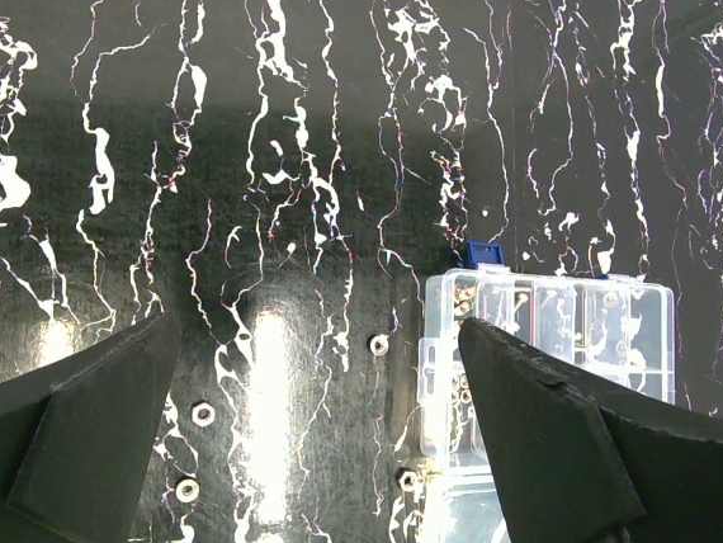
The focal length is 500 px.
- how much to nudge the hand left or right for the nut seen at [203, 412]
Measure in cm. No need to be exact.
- To line the gripper up with the nut seen at [203, 412], it needs to move 7 centimetres to the left.
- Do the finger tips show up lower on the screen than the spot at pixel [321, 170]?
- Yes.
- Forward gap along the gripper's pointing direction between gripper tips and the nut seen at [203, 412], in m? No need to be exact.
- To be level with the nut seen at [203, 412], the gripper must still advance 0.05 metres.
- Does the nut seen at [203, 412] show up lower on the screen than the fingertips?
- Yes.
